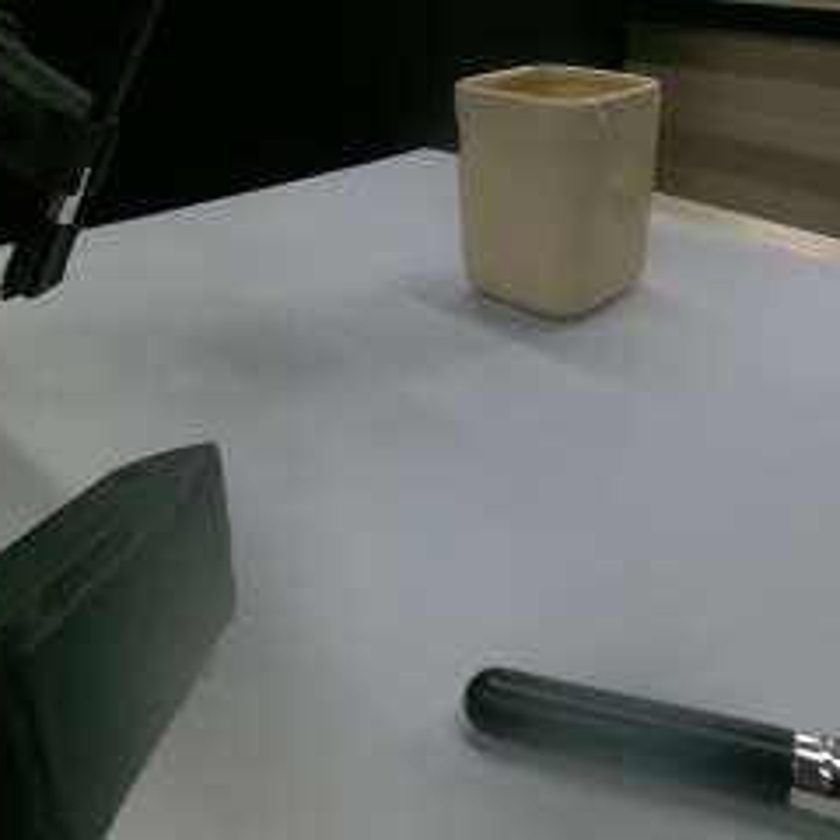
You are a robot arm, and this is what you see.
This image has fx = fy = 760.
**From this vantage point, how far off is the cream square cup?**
333 mm

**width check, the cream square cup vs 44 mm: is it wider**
Yes

